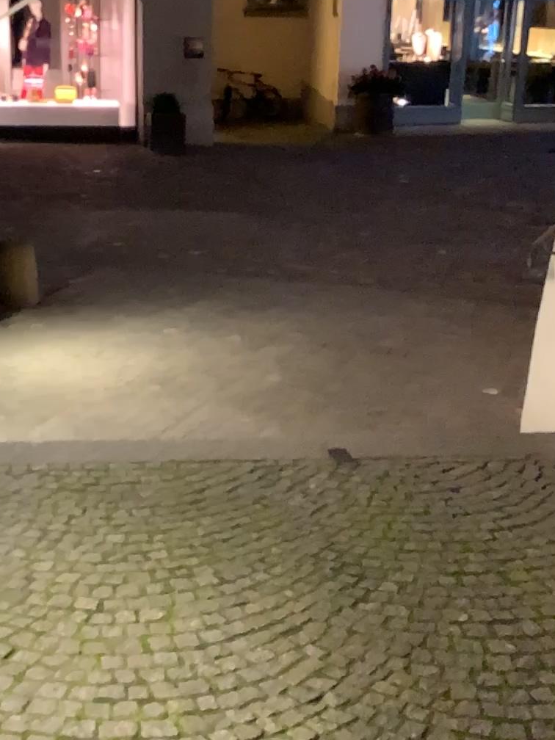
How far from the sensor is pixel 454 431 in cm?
433

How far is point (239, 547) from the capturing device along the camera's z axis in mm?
3264

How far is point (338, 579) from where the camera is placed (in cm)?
308

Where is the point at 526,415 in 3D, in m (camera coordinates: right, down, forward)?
(0.94, 0.17, 4.52)

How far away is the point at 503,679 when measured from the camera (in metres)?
2.59

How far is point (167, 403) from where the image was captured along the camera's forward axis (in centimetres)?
447

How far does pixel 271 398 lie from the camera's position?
459 cm

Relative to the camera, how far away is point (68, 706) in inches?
94.0

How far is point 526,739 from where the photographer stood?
237 cm

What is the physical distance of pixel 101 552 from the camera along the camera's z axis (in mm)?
3178
